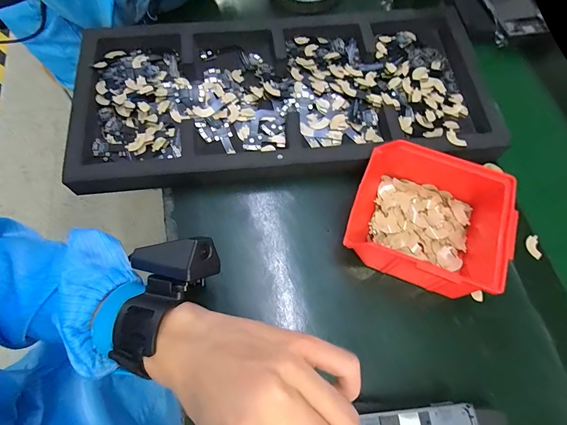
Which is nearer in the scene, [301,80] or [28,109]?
[301,80]

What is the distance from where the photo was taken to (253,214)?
361 millimetres

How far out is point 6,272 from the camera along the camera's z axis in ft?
0.85

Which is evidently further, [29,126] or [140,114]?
[29,126]

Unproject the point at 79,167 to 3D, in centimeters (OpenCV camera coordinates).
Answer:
(-21.1, -4.7, 33.6)

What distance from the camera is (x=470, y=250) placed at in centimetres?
35.5

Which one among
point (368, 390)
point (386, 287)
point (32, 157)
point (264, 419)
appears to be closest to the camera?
point (264, 419)

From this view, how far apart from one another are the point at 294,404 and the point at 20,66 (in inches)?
67.70

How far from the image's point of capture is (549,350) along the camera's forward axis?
1.050 feet

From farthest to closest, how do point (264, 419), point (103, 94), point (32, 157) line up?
point (32, 157)
point (103, 94)
point (264, 419)

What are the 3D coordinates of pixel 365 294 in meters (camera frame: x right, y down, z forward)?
(0.082, 0.082, 0.340)

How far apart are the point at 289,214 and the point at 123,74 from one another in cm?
27.1

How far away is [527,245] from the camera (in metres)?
0.37

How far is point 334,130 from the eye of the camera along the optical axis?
39.6 centimetres

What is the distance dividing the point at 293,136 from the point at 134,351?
264mm

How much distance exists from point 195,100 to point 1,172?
111.5 cm

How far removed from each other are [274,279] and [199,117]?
0.21 metres

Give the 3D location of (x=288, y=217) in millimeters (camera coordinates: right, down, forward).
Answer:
(5, 5, 367)

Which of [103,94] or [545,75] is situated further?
[545,75]

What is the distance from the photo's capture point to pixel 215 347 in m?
0.21

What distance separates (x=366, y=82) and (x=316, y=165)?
0.14m

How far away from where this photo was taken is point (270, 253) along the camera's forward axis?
1.141 feet

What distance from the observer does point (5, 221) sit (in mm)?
306
